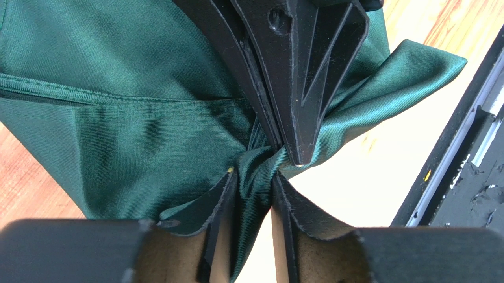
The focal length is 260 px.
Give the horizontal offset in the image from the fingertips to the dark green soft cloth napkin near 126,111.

7.1 cm to the left

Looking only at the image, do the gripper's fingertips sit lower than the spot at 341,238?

no

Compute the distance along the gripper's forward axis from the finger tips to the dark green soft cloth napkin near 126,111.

2.4 cm

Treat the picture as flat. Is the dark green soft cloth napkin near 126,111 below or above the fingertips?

above

